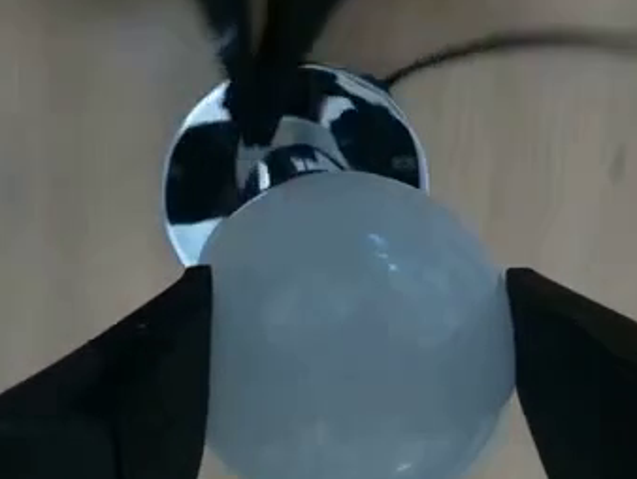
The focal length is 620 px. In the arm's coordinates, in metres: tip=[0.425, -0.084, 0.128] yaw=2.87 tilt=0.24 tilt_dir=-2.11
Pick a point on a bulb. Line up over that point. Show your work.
Bulb: at (362, 361)
Where the gripper would land: (361, 289)
Offset right in the picture ≈ -0.002 m
Offset up in the picture ≈ -0.007 m
Picture right, in the arm's axes = (cos(yaw), sin(yaw)) = (cos(2.87), sin(2.87)) = (-0.963, 0.268)
Picture up, in the arm's axes = (-sin(yaw), cos(yaw)) = (-0.268, -0.963)
Move = offset right · picture right + offset up · picture up = -0.002 · (-0.963, 0.268) + (-0.007) · (-0.268, -0.963) = (0.004, 0.006) m
Goal = tip + move = (0.425, -0.084) + (0.004, 0.006) = (0.429, -0.078) m
Distance to move = √(0.004² + 0.006²) = 0.007 m
Lined up before the move (within 0.02 m)? 0.007 < 0.02, so yes
